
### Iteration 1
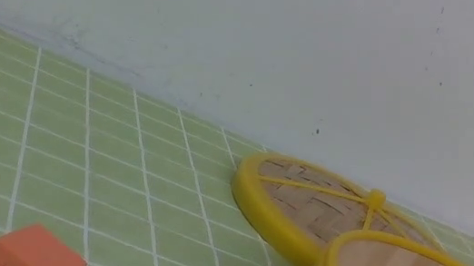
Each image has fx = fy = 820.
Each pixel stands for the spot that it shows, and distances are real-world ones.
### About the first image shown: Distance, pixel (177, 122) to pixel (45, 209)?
Approximately 0.304 m.


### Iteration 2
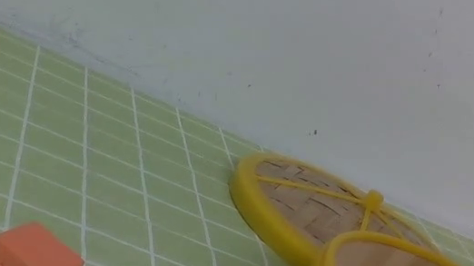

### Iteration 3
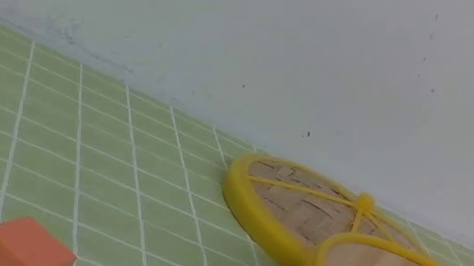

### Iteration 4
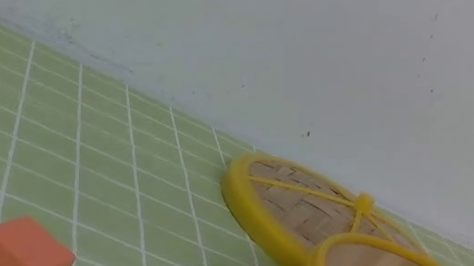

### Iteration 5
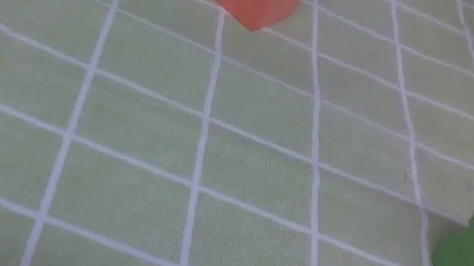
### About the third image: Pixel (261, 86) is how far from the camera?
Approximately 0.837 m.

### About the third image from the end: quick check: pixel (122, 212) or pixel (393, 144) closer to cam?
Pixel (122, 212).

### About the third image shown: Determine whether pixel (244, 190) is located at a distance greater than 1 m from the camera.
No.

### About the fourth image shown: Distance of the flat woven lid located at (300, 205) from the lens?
Approximately 0.691 m.

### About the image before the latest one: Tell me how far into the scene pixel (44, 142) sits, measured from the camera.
Approximately 0.586 m.

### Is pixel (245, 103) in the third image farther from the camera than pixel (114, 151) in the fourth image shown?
Yes.

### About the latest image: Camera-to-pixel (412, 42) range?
Approximately 0.446 m.

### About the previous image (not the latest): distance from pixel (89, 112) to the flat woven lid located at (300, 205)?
Approximately 0.194 m.

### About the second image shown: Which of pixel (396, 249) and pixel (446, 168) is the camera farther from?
Pixel (446, 168).

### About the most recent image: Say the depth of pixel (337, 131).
Approximately 0.354 m.

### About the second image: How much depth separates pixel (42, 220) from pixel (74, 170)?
Approximately 0.089 m.

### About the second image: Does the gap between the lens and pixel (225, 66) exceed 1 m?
No.

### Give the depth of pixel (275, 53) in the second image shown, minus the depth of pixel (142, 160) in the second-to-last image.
0.156 m.

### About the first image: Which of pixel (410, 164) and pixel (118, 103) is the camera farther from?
Pixel (410, 164).

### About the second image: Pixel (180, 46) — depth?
Approximately 0.802 m.

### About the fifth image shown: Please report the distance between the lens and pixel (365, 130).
Approximately 0.366 m.

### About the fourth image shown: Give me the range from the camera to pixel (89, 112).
Approximately 0.692 m.

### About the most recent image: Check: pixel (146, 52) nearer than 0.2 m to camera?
No.

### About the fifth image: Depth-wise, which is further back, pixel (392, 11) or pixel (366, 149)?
Pixel (392, 11).

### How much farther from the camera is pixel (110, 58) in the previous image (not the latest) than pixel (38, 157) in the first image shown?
0.232 m.

